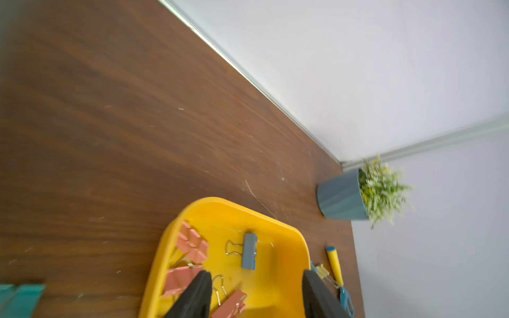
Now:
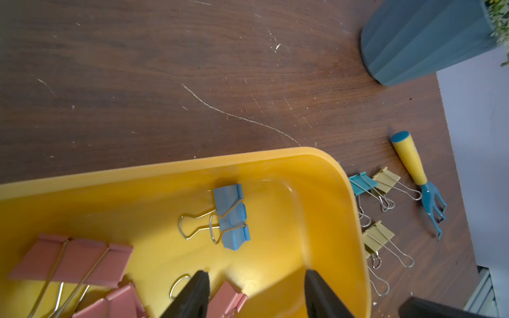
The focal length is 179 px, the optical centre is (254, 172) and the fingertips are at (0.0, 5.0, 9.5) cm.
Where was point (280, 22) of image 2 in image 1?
[285, 169]
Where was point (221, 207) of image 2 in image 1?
[246, 244]
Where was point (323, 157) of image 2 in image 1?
[299, 234]
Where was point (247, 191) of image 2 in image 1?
[259, 242]
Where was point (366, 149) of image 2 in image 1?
[313, 248]
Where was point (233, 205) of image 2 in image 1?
[251, 246]
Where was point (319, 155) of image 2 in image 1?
[298, 233]
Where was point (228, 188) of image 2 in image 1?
[253, 235]
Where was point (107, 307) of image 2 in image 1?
[190, 271]
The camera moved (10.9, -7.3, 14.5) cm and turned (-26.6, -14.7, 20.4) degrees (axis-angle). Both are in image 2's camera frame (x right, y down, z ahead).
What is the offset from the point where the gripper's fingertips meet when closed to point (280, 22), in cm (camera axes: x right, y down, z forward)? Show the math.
Same point in image 1: (285, 169)
Lens distortion: small
With the camera's turn undone = (285, 169) rotated by (26.6, 14.7, -20.4) degrees = (323, 52)
Shift in x = 323 − 280 = 43 px
Pixels from centre = 323 − 254 = 69 px
Depth = (focal length × move right − pixels from centre × move ahead) ÷ shift = (179 × 10.9 − 69 × 14.5) ÷ 43 = (1951.1 − 1000.5) ÷ 43 = 950.6 ÷ 43 = 22.1 cm
Right of the camera ≈ 3.1 cm
Down from the camera ≈ -17.4 cm
Offset = (right, down, depth) − fingertips = (3.1, -17.4, 22.1) − (0.0, 5.0, 9.5) = (3.1, -22.4, 12.6) cm
Would the fingertips close on that exact spot? no
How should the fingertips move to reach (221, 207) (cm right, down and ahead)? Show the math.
Same point in image 1: (246, 244)
Lens distortion: small
With the camera's turn undone = (246, 244) rotated by (26.6, 14.7, -20.4) degrees = (302, 150)
Shift in x = 302 − 221 = 81 px
Pixels from centre = 302 − 254 = 48 px
Depth = (focal length × move right − pixels from centre × move ahead) ÷ shift = (179 × 10.9 − 48 × 14.5) ÷ 81 = (1951.1 − 696) ÷ 81 = 1255.1 ÷ 81 = 15.5 cm
Right of the camera ≈ -2.9 cm
Down from the camera ≈ 2.8 cm
Offset = (right, down, depth) − fingertips = (-2.9, 2.8, 15.5) − (0.0, 5.0, 9.5) = (-2.9, -2.2, 6.0) cm
Would the fingertips close on that exact spot? no
